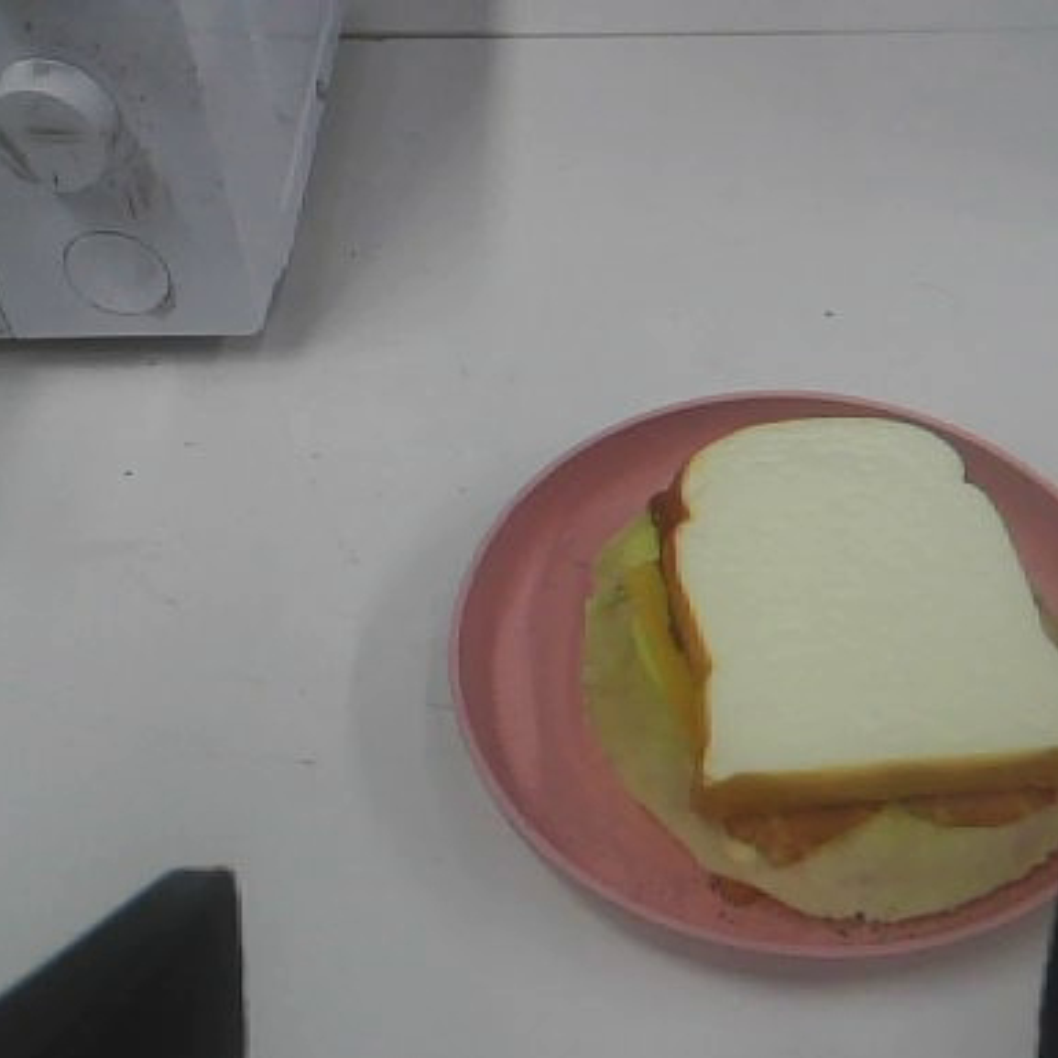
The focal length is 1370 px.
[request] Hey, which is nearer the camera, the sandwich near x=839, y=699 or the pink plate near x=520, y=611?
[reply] The sandwich.
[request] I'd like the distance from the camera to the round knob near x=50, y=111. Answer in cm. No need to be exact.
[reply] ~42 centimeters.
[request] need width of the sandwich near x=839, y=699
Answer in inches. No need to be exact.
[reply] ~5 inches.
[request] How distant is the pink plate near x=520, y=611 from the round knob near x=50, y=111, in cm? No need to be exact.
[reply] ~21 centimeters.
